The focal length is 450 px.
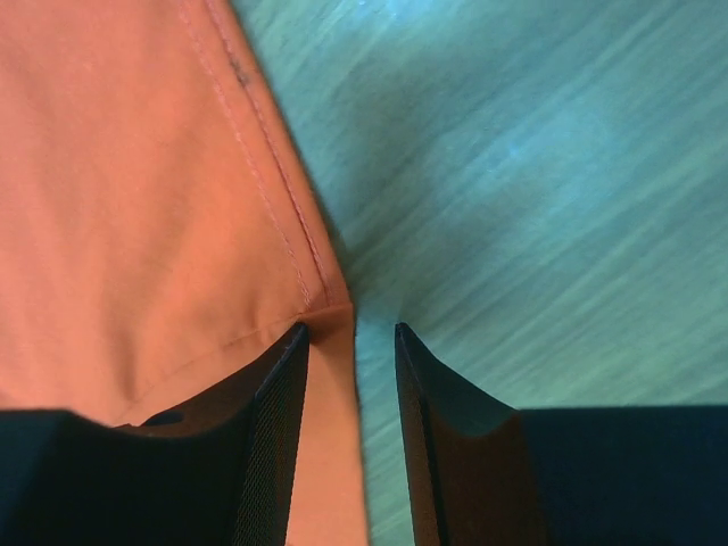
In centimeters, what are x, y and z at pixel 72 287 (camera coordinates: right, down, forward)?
(-10.2, 0.4, 15.4)

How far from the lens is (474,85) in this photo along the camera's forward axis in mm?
121

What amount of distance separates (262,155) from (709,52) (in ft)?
0.402

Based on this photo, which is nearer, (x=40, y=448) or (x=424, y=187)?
(x=40, y=448)

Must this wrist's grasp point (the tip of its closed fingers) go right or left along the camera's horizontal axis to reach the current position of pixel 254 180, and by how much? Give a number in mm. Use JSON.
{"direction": "left", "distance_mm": 28}

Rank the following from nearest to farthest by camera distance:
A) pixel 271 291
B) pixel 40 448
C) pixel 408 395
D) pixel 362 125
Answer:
pixel 40 448 < pixel 408 395 < pixel 362 125 < pixel 271 291

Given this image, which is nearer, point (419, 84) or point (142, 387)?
point (419, 84)

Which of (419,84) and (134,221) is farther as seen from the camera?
(134,221)

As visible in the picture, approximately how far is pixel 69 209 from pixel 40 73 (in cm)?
4.0

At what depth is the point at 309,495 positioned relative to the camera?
0.616 ft

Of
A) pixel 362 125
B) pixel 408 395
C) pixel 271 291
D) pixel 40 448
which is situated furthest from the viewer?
pixel 271 291

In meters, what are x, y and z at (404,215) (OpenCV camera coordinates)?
(0.011, -0.018, 0.137)

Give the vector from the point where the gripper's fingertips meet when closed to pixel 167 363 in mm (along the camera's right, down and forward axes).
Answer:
(-67, 13, 14)

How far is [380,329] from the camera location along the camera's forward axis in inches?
6.04

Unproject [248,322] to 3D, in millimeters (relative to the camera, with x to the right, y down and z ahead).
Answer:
(-41, 16, 154)

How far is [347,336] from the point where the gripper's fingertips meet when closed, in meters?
0.005

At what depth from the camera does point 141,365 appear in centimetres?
16.5

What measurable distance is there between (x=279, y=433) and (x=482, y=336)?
80 millimetres

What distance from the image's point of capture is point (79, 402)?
0.174 m

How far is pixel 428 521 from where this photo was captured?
69 millimetres

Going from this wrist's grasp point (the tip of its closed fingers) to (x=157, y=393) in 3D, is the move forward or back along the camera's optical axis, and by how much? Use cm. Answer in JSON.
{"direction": "forward", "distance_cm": 2.0}

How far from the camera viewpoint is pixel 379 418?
0.169m

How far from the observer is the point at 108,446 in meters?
0.042

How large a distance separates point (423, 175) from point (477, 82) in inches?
1.13

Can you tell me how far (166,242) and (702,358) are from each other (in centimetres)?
18.3

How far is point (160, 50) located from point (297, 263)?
2.80 inches

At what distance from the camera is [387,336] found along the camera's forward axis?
154 millimetres
